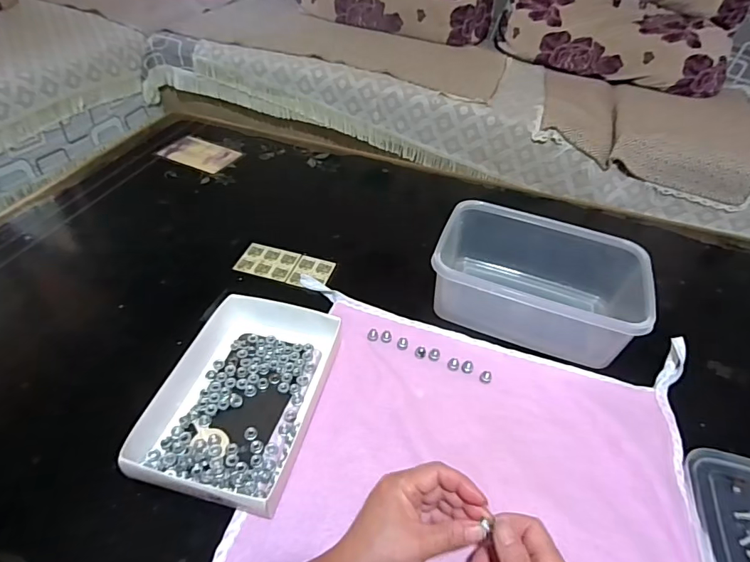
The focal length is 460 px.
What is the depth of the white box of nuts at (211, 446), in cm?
45.8
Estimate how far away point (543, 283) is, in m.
0.532
